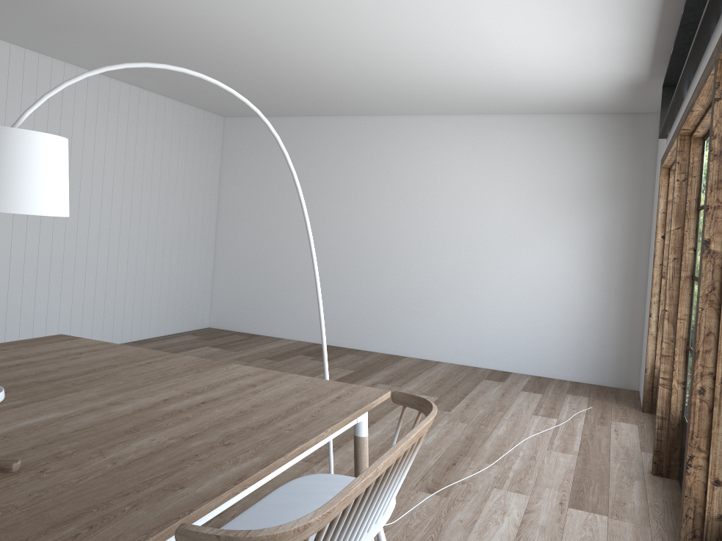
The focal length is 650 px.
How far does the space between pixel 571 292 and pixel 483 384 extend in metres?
1.44

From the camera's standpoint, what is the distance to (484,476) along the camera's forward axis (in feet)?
13.2

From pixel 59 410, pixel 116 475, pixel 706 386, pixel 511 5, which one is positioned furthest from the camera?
pixel 511 5

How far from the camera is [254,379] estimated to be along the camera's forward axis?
2.77 metres

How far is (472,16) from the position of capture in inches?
163

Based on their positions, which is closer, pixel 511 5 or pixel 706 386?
pixel 706 386

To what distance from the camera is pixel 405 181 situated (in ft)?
25.2

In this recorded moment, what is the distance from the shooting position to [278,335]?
27.3 ft

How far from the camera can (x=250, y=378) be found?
9.14ft

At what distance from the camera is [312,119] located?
808 cm

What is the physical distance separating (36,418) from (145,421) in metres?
0.33

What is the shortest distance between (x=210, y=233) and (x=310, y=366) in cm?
276

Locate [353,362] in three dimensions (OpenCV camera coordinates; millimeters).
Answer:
(-80, 998, 7141)

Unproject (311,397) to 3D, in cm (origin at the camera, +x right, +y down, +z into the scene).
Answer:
(-19, 49, 255)

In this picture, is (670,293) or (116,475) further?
(670,293)

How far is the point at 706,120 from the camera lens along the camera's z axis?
11.8 ft

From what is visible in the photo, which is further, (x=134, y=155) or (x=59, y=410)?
(x=134, y=155)

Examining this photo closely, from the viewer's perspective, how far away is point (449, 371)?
23.2 ft

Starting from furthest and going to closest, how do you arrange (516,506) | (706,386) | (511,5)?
(511,5)
(516,506)
(706,386)

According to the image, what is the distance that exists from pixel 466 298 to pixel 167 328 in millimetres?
3597

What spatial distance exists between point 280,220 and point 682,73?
18.3 ft

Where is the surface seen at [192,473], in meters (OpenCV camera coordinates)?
(-0.44, 0.53, 1.69)

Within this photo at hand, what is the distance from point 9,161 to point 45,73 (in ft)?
14.2
